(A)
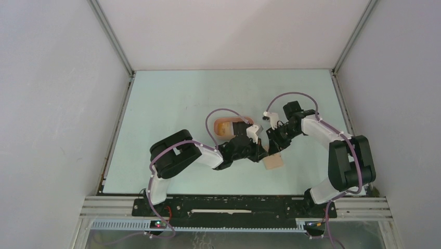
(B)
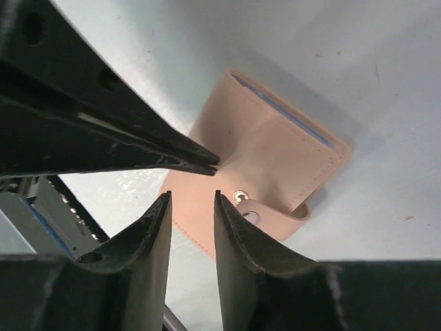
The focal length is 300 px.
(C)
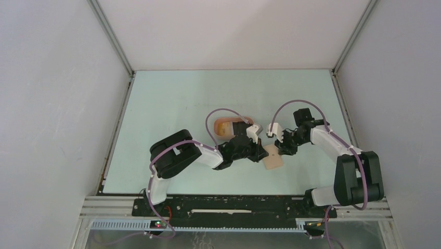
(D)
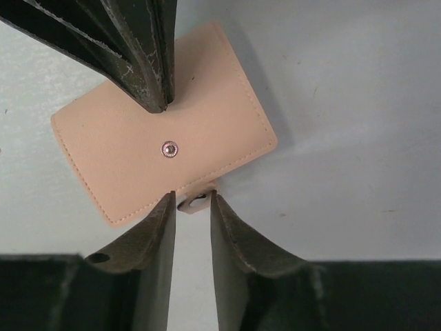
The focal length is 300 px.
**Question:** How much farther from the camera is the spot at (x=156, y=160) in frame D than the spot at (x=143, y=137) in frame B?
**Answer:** 1.3 inches

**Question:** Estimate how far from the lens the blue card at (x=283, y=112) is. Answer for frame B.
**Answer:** Roughly 6.0 inches

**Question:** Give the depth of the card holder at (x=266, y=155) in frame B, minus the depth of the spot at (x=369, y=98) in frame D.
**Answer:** -1.0 inches

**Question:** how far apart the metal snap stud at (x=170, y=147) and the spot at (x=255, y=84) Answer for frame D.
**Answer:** Roughly 2.4 inches

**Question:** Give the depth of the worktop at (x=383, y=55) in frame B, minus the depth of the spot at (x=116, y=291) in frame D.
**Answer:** 3.8 inches

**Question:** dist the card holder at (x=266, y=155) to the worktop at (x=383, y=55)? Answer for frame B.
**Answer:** Roughly 2.7 inches

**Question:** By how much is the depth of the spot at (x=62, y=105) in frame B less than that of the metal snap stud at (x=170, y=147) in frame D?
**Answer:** 2.5 inches

